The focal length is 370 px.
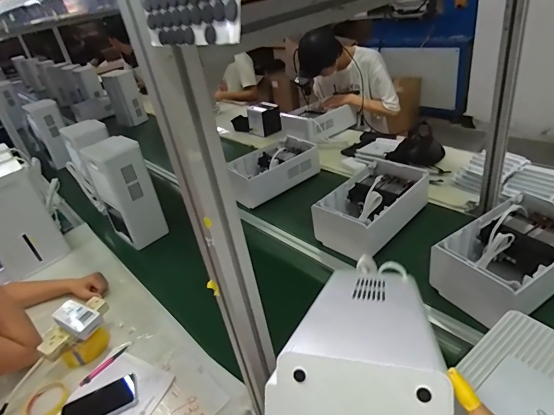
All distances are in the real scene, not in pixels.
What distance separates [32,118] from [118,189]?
1202 mm

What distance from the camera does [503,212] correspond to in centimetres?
97.4

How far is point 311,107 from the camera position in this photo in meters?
1.89

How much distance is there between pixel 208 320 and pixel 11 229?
80.8 cm

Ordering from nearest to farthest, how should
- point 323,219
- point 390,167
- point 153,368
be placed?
point 153,368, point 323,219, point 390,167

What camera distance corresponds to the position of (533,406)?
37.9 centimetres

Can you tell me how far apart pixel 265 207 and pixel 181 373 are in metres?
0.70

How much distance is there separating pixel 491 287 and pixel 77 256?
128.3 cm

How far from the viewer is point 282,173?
1402mm

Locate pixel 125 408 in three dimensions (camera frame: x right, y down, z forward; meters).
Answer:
(-0.322, 0.426, 0.800)

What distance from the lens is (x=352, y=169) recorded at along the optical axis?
1520 mm

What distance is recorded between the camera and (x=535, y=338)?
42.9 cm

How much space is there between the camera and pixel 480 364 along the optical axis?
0.42m

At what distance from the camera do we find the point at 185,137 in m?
0.33

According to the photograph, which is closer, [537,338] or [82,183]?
[537,338]

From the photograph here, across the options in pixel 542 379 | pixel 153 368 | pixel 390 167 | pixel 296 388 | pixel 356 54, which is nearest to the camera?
pixel 296 388

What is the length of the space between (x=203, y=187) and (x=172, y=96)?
0.312 ft

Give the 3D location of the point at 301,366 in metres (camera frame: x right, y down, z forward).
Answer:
(0.020, 0.130, 0.310)

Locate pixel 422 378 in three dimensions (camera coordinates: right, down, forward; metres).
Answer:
(0.108, 0.126, 0.284)

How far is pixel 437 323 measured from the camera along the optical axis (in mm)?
894

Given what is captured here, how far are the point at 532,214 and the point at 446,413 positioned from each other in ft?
2.97

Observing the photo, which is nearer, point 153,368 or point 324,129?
point 153,368
